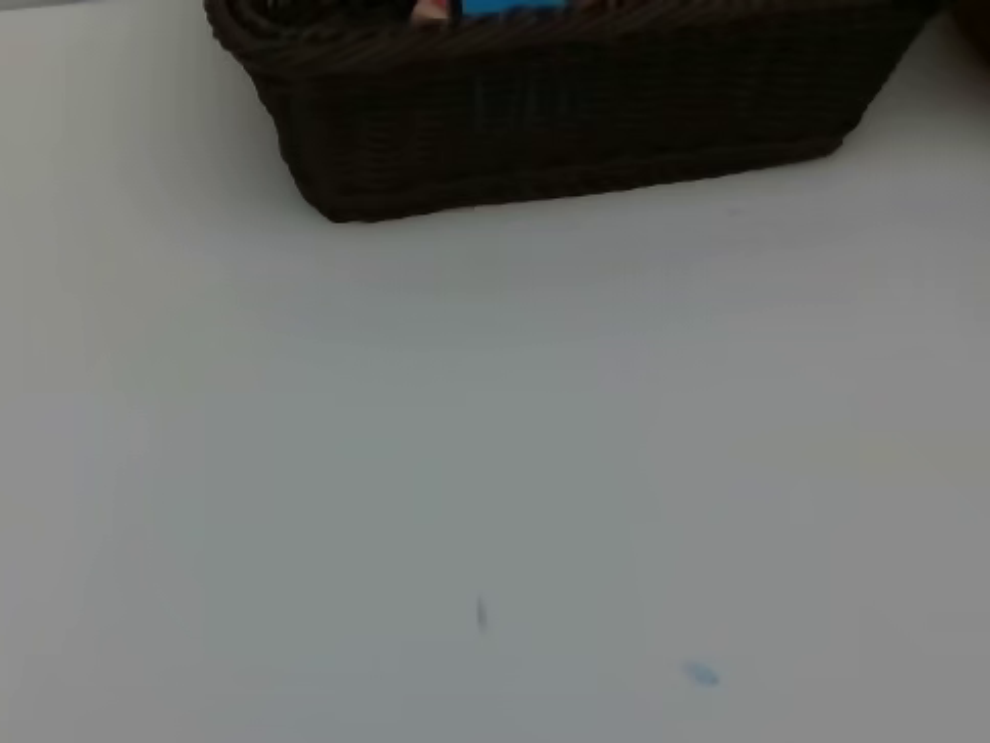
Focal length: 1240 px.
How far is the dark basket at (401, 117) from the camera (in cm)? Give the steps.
True size ≈ 22.5 cm
Edge pixels: (271, 110), (862, 110)
Apparent size = 862 − 271 = 591 px
Distance = focal length × true size ÷ apparent size = 1240 × 22.5 ÷ 591 = 47.2 cm
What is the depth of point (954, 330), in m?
0.44
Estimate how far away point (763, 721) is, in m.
0.35
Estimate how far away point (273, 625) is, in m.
0.39
